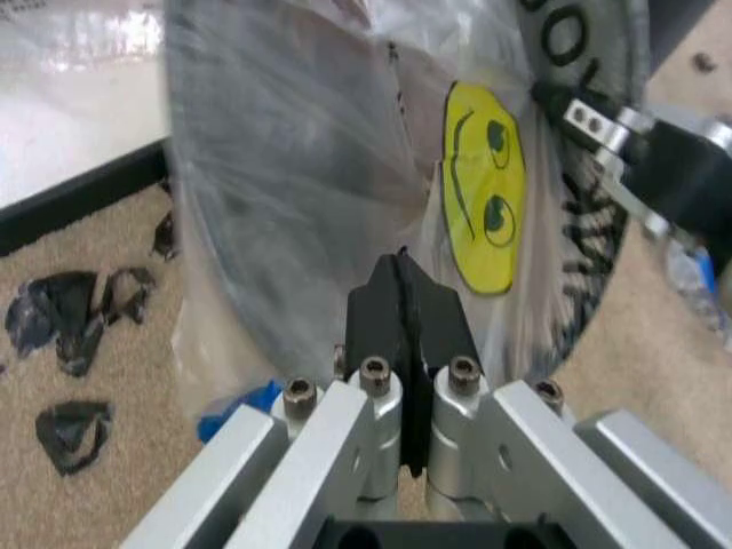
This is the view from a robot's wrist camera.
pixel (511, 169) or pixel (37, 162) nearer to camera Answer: pixel (511, 169)
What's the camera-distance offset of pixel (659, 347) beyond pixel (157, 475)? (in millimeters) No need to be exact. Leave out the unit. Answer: 197
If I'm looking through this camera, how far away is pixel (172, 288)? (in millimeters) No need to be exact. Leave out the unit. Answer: 475
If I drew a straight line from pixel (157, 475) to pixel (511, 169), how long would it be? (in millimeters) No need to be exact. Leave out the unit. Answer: 425
